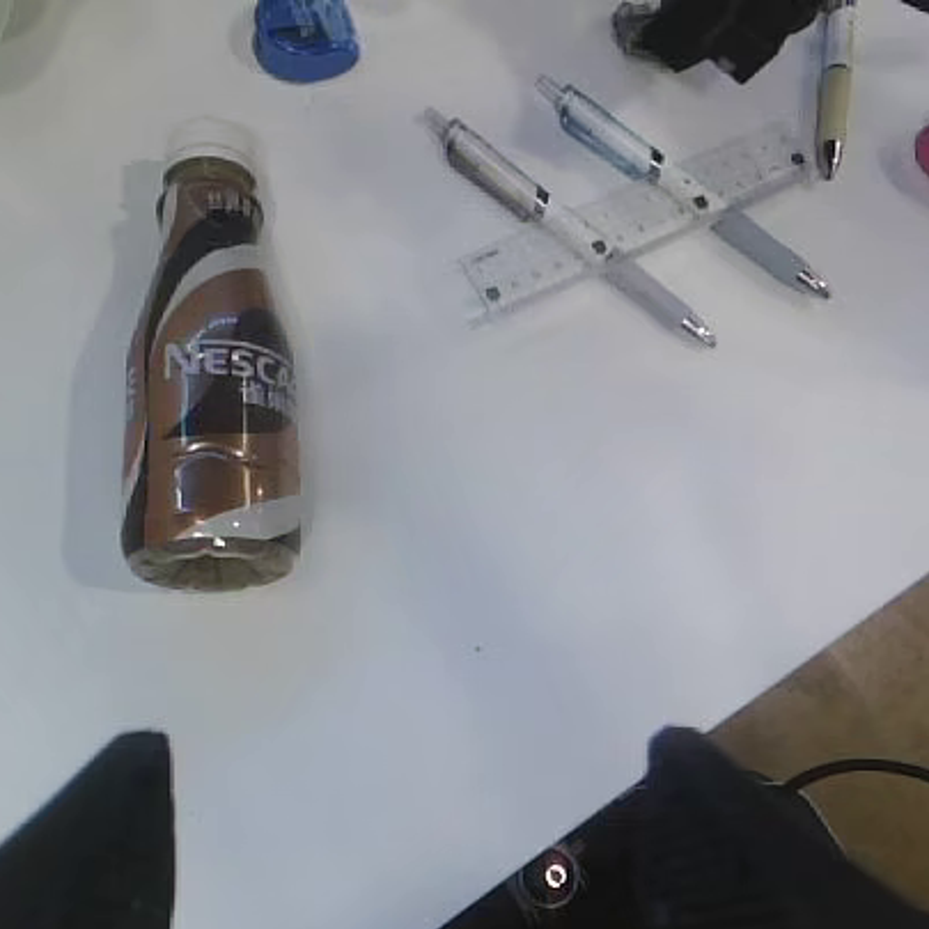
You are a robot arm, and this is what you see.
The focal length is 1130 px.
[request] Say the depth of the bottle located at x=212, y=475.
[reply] The bottle located at x=212, y=475 is at a depth of 34.8 cm.
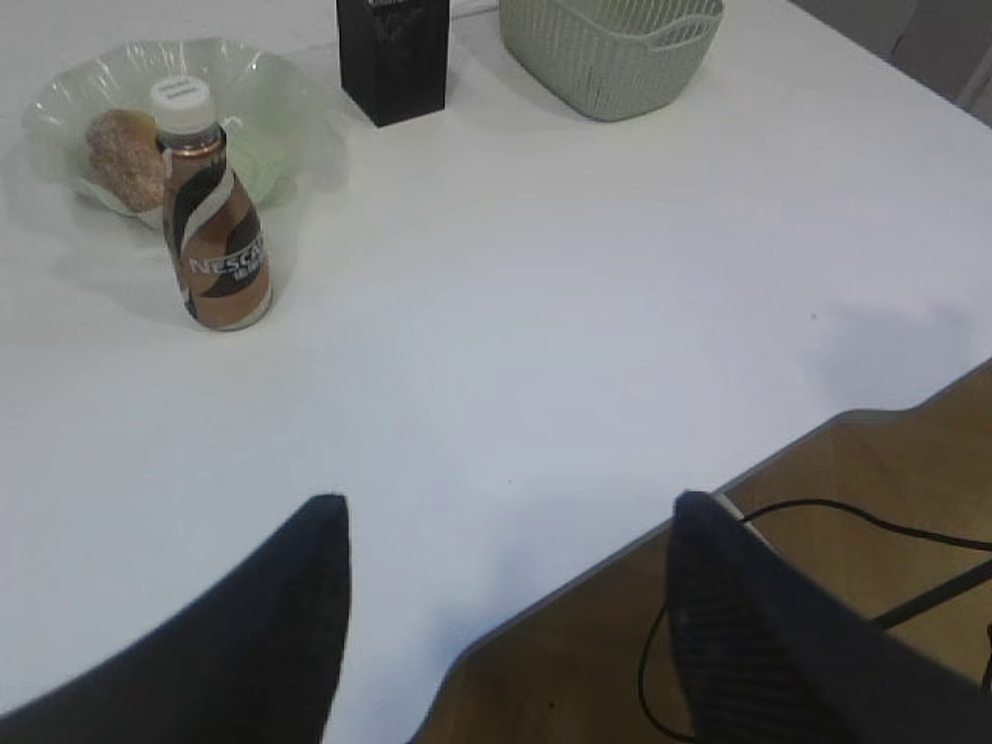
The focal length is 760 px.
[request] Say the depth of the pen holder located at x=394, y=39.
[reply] The pen holder located at x=394, y=39 is at a depth of 63.8 cm.
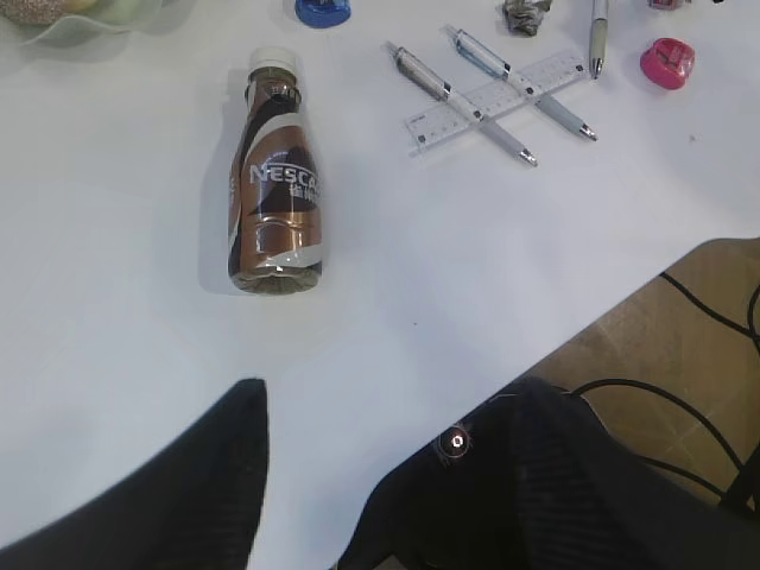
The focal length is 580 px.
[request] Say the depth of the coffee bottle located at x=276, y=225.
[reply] The coffee bottle located at x=276, y=225 is at a depth of 34.6 cm.
